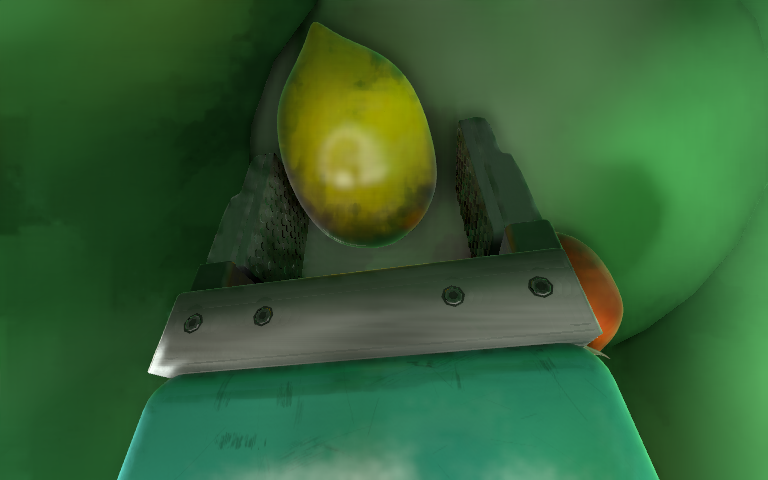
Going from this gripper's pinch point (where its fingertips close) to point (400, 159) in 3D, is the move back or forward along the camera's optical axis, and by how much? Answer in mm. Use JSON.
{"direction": "back", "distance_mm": 32}

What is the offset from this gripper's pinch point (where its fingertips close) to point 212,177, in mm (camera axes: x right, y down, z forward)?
(-74, 0, 8)

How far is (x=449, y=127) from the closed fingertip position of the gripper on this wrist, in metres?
0.04

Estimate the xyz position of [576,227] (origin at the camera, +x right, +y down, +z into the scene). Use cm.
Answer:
(9.7, -0.6, 14.9)

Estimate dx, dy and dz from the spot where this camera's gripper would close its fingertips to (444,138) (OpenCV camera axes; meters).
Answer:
(0.033, -0.018, 0.009)

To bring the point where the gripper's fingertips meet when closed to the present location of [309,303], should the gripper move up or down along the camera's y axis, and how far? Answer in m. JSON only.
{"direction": "down", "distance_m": 0.044}

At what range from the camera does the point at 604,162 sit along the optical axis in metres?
0.13

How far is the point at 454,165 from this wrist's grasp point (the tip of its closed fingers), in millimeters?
42

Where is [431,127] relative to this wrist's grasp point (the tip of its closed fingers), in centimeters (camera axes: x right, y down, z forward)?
(2.6, -2.2, 0.7)

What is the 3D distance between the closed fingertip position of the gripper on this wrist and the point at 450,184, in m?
0.04

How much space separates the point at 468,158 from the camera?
0.325ft

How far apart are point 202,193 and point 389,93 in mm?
97

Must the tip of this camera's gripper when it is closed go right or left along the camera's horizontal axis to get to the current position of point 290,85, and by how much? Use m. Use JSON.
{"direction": "left", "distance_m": 0.025}

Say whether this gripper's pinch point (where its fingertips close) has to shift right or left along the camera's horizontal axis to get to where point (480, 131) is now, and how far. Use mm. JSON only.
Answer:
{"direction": "right", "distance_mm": 38}

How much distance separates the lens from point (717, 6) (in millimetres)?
100

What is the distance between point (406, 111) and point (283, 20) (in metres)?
0.06

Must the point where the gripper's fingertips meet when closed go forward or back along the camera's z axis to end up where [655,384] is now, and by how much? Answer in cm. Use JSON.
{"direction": "forward", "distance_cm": 3.2}

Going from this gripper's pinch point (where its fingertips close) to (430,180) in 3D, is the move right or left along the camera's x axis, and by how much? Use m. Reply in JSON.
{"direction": "right", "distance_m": 0.022}

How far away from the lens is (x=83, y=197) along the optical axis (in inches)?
3.38

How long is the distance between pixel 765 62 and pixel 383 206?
5.71 inches
